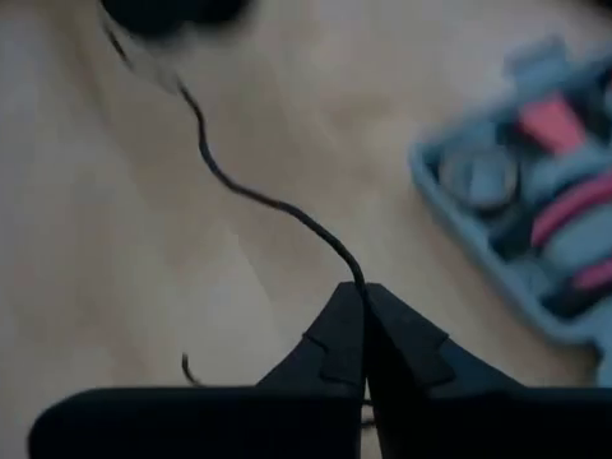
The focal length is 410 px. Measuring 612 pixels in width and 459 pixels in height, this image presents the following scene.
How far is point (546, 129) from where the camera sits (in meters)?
0.22

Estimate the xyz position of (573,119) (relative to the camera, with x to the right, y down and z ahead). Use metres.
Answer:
(0.151, -0.062, 0.226)

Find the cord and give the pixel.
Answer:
(358,277)

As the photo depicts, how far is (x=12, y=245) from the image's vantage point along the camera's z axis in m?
0.26

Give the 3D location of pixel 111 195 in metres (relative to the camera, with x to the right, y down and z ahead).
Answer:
(-0.123, -0.021, 0.268)

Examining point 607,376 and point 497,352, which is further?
point 497,352

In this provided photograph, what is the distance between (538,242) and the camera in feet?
0.62

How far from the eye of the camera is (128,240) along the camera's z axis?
0.25 meters

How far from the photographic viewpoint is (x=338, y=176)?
0.25m

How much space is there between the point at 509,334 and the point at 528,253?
0.04m

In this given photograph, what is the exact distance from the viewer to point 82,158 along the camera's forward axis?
0.29 meters

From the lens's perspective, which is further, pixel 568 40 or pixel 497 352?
pixel 568 40

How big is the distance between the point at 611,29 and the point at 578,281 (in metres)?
0.21

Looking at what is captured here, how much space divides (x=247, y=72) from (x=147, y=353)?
8.11 inches

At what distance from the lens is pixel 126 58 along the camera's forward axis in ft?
1.10

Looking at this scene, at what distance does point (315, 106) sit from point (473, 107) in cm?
10.3

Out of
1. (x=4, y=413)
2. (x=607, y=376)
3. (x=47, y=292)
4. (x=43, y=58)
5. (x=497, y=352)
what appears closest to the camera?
(x=607, y=376)

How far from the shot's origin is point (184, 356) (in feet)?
0.69
